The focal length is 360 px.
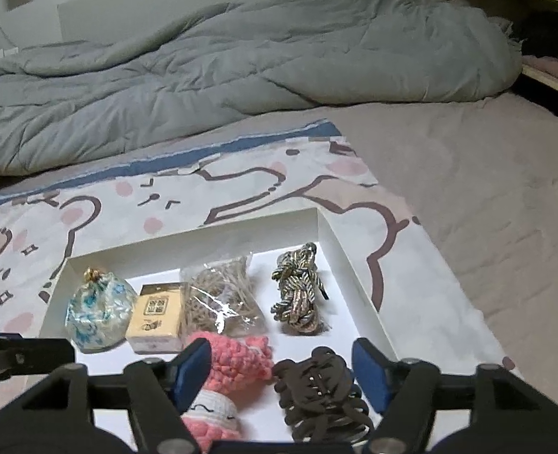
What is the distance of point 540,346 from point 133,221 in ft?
1.857

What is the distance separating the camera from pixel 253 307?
0.332 metres

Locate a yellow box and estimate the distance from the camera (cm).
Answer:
(156,319), 32.6 cm

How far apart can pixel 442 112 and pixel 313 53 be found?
1.156ft

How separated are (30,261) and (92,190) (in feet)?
0.606

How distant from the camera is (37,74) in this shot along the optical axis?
33.37 inches

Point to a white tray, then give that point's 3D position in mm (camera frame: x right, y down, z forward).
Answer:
(350, 278), at (69, 49, 340)

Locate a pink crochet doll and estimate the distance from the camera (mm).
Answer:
(229, 380), 254 mm

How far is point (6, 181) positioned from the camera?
0.750 metres

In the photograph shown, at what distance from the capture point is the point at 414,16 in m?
0.928

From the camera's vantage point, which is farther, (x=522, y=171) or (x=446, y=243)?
(x=522, y=171)

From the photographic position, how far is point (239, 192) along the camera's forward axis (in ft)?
1.792

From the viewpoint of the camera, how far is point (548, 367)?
0.270 m

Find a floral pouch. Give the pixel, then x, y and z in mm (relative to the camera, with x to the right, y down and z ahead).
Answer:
(98, 314), at (-189, 88, 335)

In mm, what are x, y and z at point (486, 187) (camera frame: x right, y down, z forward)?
(348, -73, 532)

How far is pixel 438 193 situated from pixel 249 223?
0.312m

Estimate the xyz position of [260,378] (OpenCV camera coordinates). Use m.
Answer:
(-0.016, 0.123, 0.274)

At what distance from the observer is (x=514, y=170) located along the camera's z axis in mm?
567

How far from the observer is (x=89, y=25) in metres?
1.021

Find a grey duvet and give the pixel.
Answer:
[204,79]

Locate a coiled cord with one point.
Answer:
(299, 295)

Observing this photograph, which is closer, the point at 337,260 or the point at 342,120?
the point at 337,260

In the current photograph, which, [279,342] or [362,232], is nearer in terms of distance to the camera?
[279,342]
